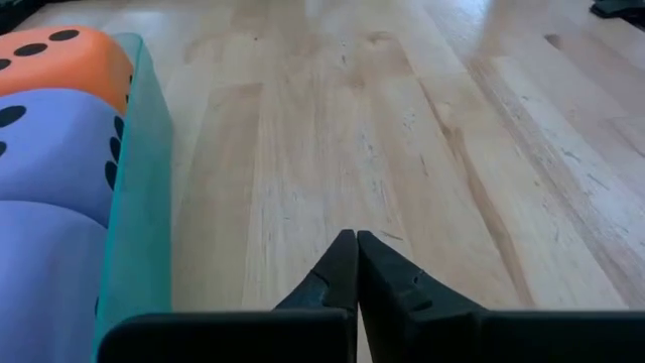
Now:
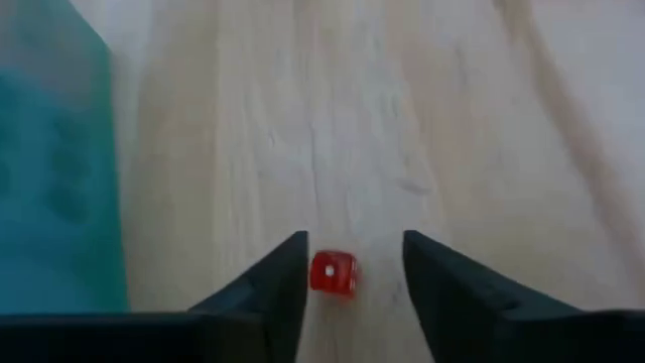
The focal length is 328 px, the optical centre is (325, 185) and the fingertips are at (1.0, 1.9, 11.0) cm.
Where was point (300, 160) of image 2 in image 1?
[315, 213]
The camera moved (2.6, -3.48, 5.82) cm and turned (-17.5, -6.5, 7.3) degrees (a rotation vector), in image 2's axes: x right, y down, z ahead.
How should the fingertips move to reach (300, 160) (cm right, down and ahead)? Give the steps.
Match in image 1: (315, 213)
Lens distortion: small
Corrected for the turn = (315, 213) rotated by (17.5, 6.5, -7.3) degrees = (350, 110)
Shift in x = 350 - 300 = 50 px
Pixels from centre = 350 - 325 = 25 px
Depth = (focal length × move right - pixels from centre × move ahead) / shift = (328 × 2.6 - 25 × 5.82) / 50 = (852.8 - 145.5) / 50 = 707.3 / 50 = 14.1 cm
Right of the camera = (x - centre x) × depth / focal length = (300 - 325) × 14.1 / 328 = -1.1 cm
Down from the camera = (y - centre y) × depth / focal length = (160 - 185) × 14.1 / 328 = -1.1 cm
From the fingertips = (right, down, depth) - fingertips = (-1.1, -1.1, 14.1) - (1.0, 1.9, 11.0) = (-2.1, -3.0, 3.1) cm
If I closed now, would that point be between the fingertips? no
